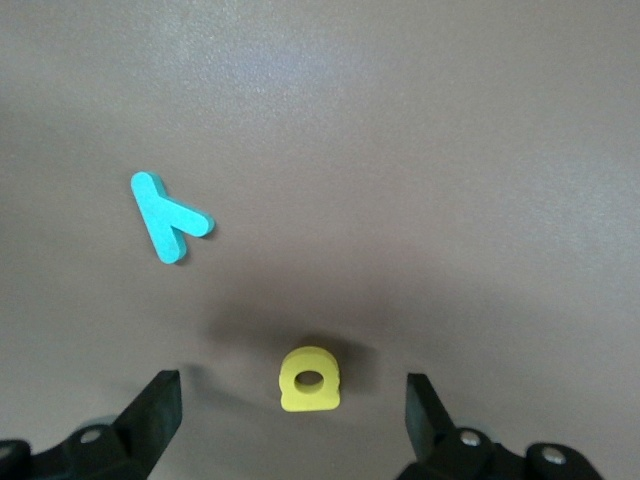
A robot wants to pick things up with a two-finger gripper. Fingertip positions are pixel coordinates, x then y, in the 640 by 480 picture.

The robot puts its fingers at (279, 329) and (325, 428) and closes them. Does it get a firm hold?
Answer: Yes

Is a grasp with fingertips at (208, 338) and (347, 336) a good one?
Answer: No

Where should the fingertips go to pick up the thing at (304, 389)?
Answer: [[256, 377], [362, 373]]

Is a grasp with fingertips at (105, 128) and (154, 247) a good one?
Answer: No

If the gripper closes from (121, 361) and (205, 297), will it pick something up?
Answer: No

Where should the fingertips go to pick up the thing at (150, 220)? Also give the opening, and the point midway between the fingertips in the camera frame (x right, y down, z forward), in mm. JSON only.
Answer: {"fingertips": [[126, 249], [210, 174]], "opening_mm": 45, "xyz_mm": [-60, -11, 149]}

